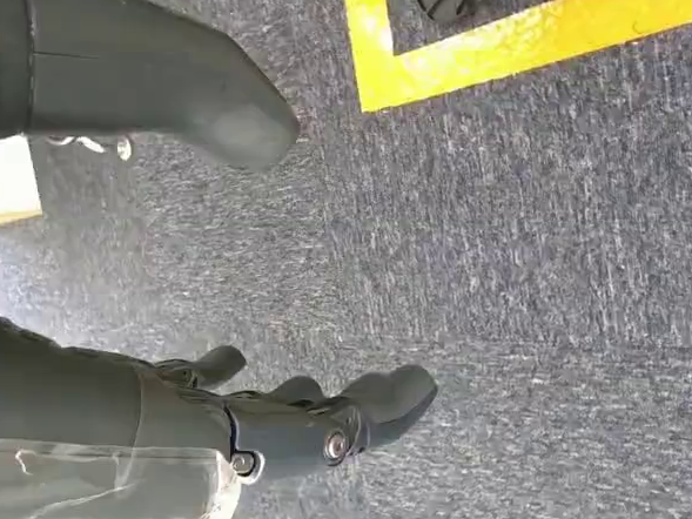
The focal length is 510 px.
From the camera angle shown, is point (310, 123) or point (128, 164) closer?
point (310, 123)

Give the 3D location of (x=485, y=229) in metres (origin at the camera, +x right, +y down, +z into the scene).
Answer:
(0.166, -0.036, 0.629)

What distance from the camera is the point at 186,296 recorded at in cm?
101.1

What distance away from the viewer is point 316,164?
759 millimetres

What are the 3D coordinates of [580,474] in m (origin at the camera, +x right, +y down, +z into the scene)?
(0.275, 0.254, 0.623)

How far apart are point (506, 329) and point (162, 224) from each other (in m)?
0.697

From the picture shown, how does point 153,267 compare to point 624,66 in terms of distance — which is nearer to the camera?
point 624,66

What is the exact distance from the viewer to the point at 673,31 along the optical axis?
0.492m

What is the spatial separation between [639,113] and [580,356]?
263mm

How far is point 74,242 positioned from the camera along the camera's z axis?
1.243 meters

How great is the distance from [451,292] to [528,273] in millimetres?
100

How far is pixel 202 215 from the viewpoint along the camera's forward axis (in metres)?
0.932

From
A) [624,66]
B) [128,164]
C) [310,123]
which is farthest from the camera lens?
[128,164]

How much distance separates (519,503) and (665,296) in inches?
12.76

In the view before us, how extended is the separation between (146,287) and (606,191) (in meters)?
0.901

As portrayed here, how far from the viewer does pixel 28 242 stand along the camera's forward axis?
4.588 feet

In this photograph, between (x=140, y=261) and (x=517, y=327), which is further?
(x=140, y=261)

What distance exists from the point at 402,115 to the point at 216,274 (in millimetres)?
472

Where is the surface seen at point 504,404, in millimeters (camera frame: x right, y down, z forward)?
(197, 183, 660)

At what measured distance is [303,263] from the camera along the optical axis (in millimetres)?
812

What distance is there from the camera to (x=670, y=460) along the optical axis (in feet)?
1.857

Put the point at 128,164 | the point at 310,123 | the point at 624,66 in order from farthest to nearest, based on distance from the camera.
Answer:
the point at 128,164 → the point at 310,123 → the point at 624,66

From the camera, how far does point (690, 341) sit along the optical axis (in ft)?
1.752
